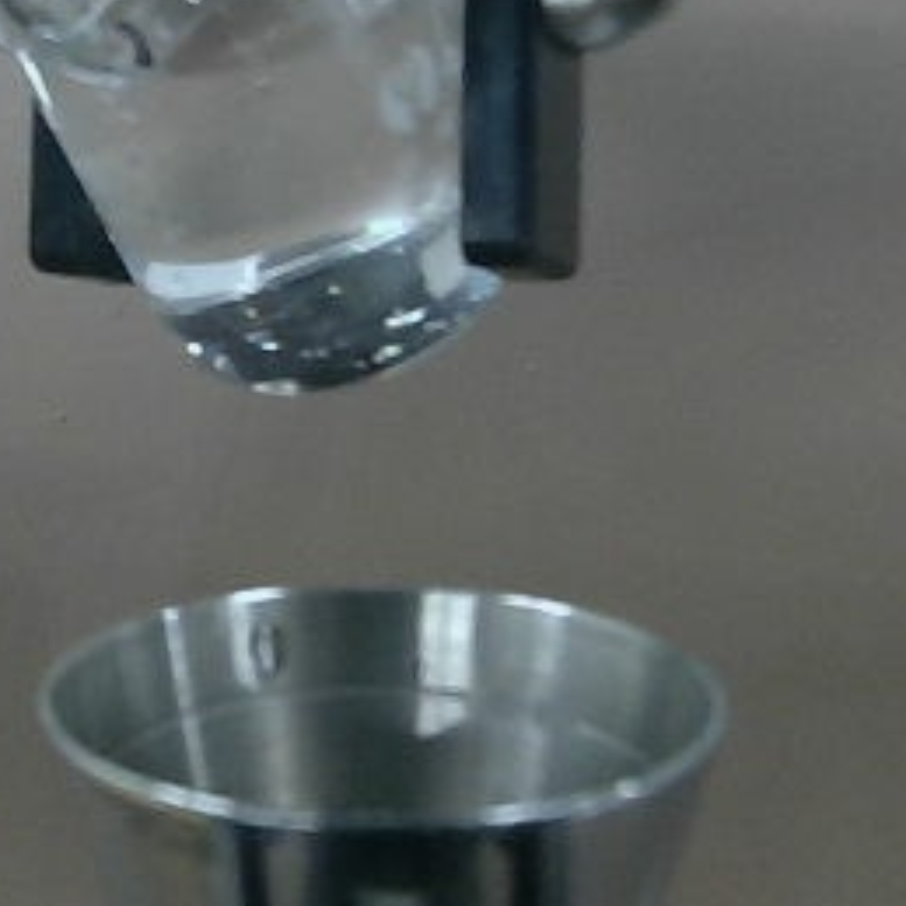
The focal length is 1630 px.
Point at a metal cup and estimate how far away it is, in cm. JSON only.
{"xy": [439, 869], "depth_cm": 12.0}
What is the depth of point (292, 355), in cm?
17.9
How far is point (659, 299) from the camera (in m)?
0.53
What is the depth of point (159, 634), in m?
0.17
